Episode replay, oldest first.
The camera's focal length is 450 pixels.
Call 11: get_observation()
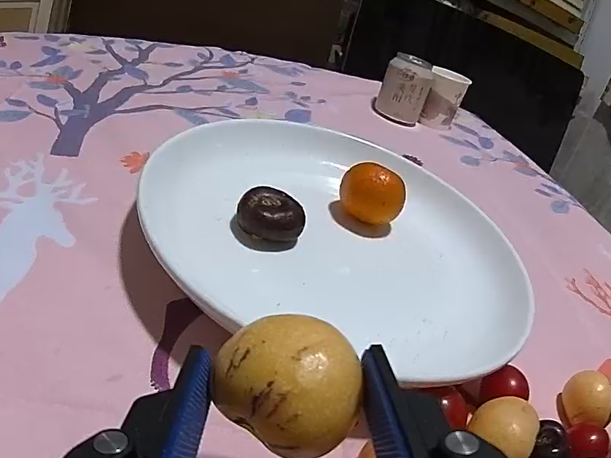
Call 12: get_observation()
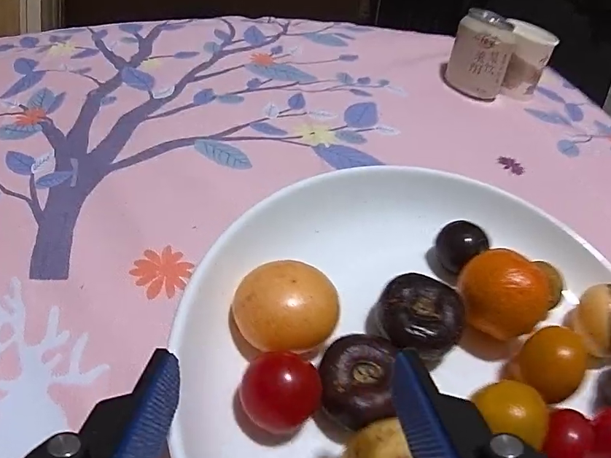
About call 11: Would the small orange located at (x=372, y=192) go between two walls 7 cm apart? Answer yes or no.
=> Yes
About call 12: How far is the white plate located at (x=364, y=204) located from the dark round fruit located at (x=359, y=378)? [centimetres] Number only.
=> 10.9
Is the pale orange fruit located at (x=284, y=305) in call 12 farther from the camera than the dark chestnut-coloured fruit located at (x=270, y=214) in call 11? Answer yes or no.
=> No
